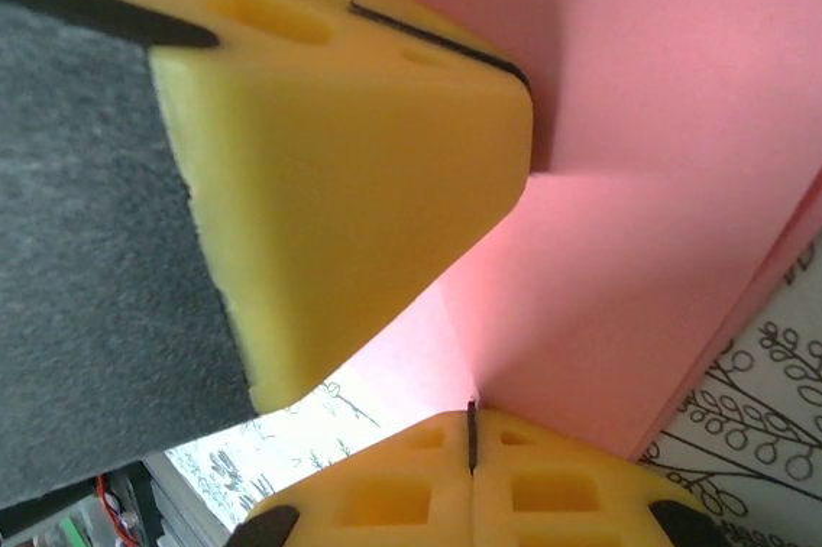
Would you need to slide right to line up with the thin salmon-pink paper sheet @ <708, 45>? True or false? True
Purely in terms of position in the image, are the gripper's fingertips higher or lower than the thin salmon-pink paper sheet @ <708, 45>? Lower
